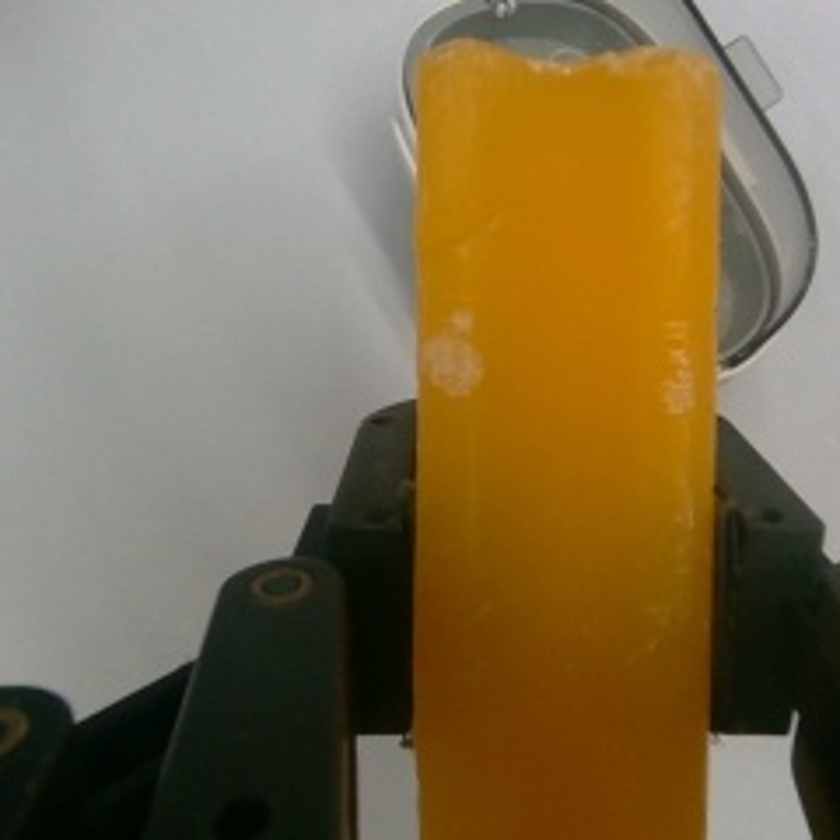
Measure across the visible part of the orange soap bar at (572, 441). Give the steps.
Physical span ≈ 3.0 cm
Edge pixels: (419, 440), (713, 442)
Apparent span = √((713 - 419)² + (442 - 440)²) = 294 px
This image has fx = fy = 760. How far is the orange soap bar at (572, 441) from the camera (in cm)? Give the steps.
Depth = focal length × physical span / apparent span = 760 × 3.0 / 294 = 7.8 cm
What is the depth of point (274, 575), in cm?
7.5
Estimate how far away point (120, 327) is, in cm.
24.1
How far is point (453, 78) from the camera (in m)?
0.076
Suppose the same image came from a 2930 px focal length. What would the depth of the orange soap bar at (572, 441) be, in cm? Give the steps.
Depth = focal length × physical span / apparent span = 2930 × 3.0 / 294 = 29.9 cm
